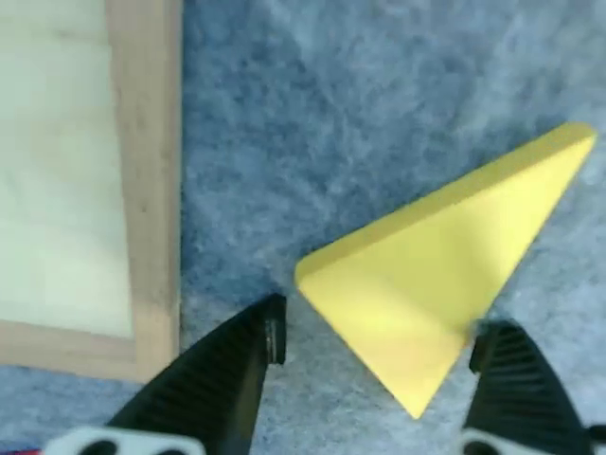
Prompt: does the point at x=49, y=362 sit further than 0.06 meters away from the lens
Answer yes or no.
Response: Yes

Prompt: How far off is the yellow triangle located at x=444, y=275 from whoever took this picture? Give it in m. Tell me briefly.
Response: Measured from the camera, the yellow triangle located at x=444, y=275 is 0.100 meters away.

Prompt: What's the as-the-crow-flies distance from the point at x=44, y=432 to the yellow triangle located at x=444, y=275? Give it in m. Tell me briefly.
Response: Straight-line distance, the point at x=44, y=432 to the yellow triangle located at x=444, y=275: 0.152 meters.

Prompt: camera distance: the point at x=28, y=216 less than the point at x=44, y=432? Answer yes or no.
Response: Yes

Prompt: Could you tell me how far apart the point at x=216, y=94 and the point at x=49, y=362 really are? Give it in m. Tell me briefly.
Response: The distance of the point at x=216, y=94 from the point at x=49, y=362 is about 0.089 meters.

Prompt: How far is the point at x=457, y=233 from me, looking through this camera? Give it in m. Tell me briefly.
Response: The camera sees the point at x=457, y=233 at a depth of 0.093 meters.

